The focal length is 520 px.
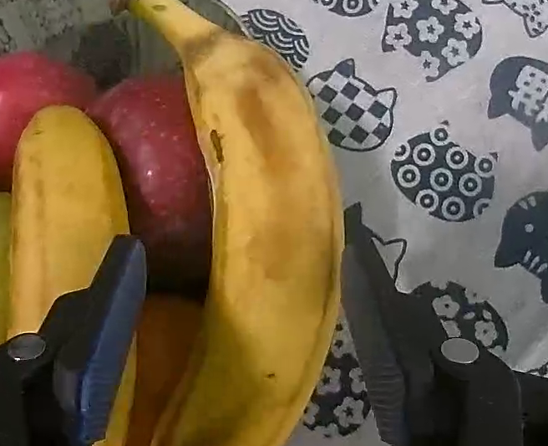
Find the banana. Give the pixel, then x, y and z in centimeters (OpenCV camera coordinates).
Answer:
(261,218), at (-0.3, -0.1, 12.8)

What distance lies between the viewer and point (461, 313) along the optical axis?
17.2 centimetres

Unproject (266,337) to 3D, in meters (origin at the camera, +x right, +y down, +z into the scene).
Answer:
(-0.001, 0.028, 0.125)

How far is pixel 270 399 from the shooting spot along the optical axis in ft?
0.403

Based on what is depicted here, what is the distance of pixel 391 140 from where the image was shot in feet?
0.646

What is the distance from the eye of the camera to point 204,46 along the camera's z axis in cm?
14.1

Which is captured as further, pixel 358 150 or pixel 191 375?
pixel 358 150

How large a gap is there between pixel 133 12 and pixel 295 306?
0.104 m

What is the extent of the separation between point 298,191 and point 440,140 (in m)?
0.087

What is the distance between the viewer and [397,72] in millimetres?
198

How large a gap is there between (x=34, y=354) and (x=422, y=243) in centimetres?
14.2

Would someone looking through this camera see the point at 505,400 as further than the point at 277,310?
No

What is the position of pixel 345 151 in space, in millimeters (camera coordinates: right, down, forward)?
(28, -28, 202)

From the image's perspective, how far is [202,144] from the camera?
0.141 meters

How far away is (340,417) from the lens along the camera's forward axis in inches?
6.92

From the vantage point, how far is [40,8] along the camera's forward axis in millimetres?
205

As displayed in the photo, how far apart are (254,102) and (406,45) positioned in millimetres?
95

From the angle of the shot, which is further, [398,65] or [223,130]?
[398,65]
